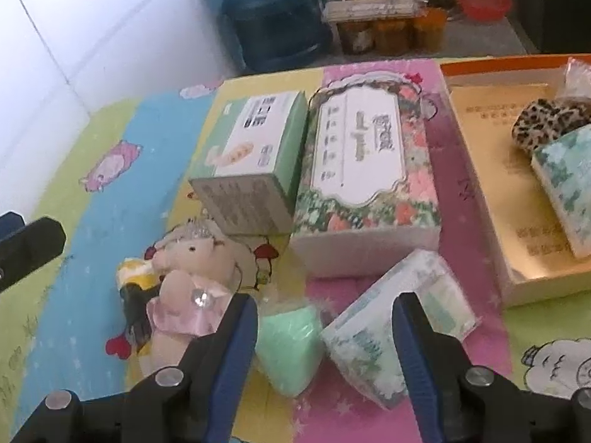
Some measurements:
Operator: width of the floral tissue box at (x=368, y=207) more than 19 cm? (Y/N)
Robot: N.
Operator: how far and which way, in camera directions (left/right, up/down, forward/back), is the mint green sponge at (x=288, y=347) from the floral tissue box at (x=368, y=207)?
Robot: 4 cm left, 7 cm down, 2 cm back.
